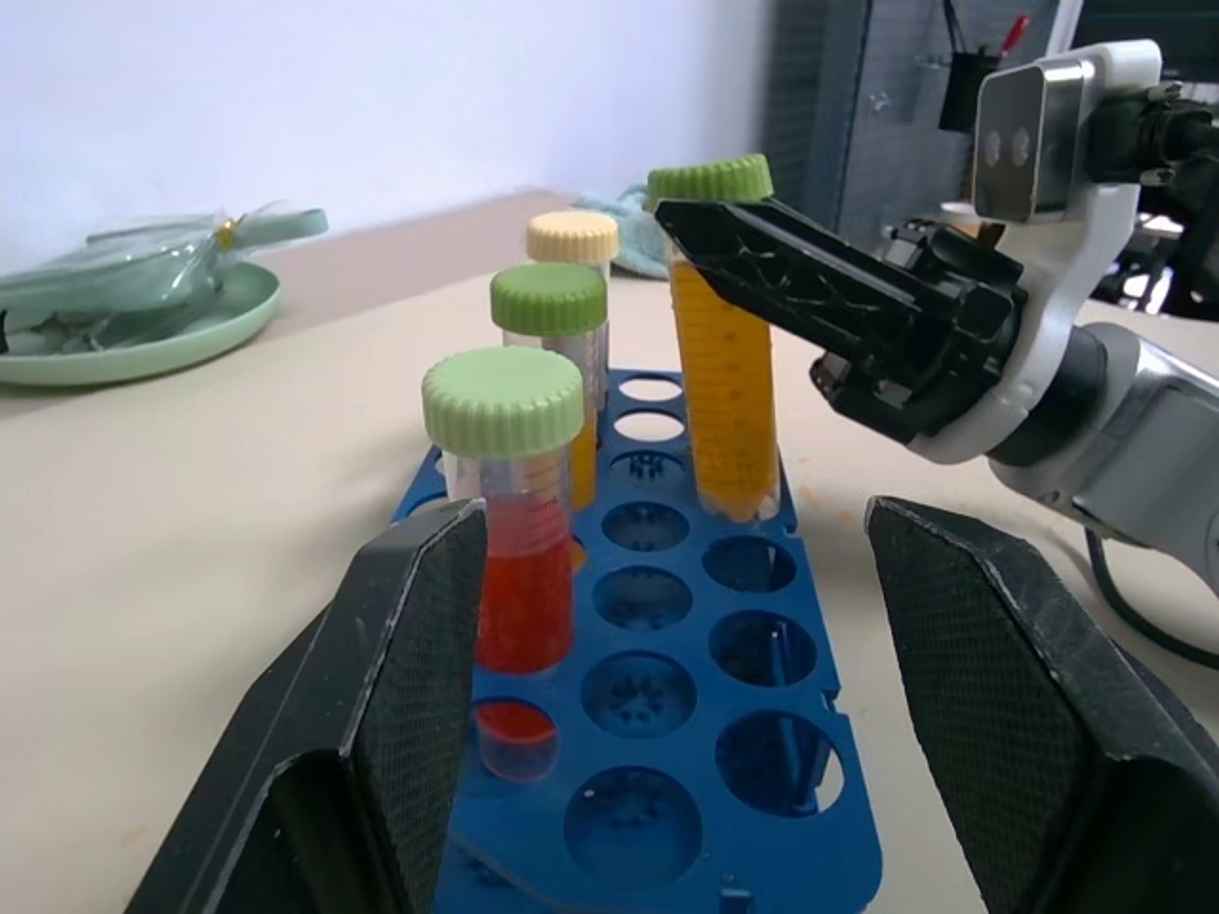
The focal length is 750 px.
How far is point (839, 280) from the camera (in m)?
0.194
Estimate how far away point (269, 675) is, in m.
0.066
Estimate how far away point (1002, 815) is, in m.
0.069
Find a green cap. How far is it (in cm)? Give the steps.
Location: (498, 404)
Edges: (423, 402), (583, 402)
Span in the image = 583 − 423 = 160 px
True span ≈ 3.3 cm
Distance = focal length × true span / span in the image = 750 × 3.3 / 160 = 15.5 cm
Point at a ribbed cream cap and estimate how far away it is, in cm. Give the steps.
Location: (574, 237)
Edges: (526, 238), (618, 238)
Span in the image = 618 − 526 = 92 px
True span ≈ 3.3 cm
Distance = focal length × true span / span in the image = 750 × 3.3 / 92 = 26.9 cm
